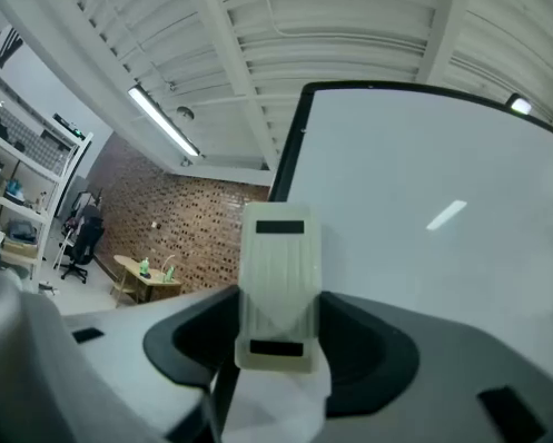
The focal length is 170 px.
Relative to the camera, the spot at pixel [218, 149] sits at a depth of 2719mm.
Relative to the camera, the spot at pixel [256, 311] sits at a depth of 100mm.
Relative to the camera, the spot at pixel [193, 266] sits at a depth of 2423mm.
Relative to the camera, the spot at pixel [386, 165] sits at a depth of 142mm.
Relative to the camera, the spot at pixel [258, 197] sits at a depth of 2526mm.
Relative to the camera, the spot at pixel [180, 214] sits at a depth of 2760mm.
